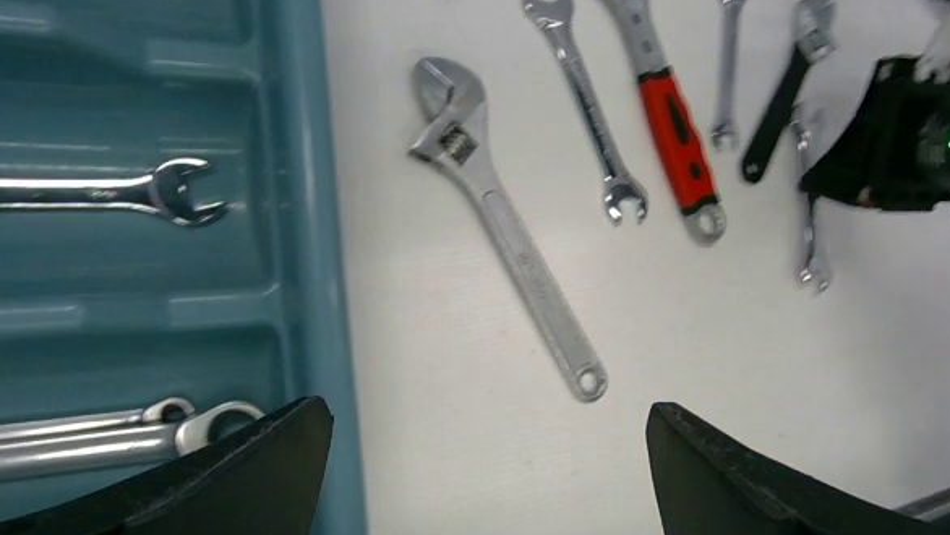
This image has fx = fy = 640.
Input: Suppose the teal tray @ <297, 136> moved straight down the image without any sideways drift. Would it end up in the left half of the frame?
Output: Yes.
Input: To set a cup down right next to the teal tray @ <297, 136>, which side of the image should it go on, right or left?
Output: Left.
